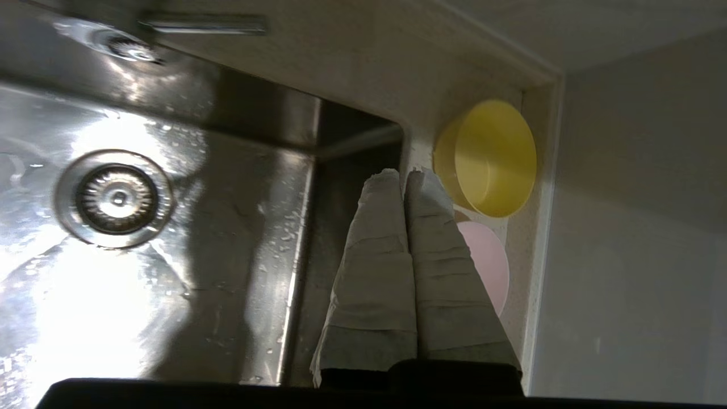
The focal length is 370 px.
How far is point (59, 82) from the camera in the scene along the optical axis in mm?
373

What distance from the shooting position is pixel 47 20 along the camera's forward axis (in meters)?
0.25

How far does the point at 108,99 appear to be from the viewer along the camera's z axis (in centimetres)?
40.7

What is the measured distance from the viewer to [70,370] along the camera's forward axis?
1.352 feet

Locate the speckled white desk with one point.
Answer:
(370, 62)

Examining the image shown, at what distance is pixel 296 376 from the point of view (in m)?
0.53

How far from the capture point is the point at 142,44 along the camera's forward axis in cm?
26.5

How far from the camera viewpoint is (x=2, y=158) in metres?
0.38

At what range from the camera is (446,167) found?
384 millimetres
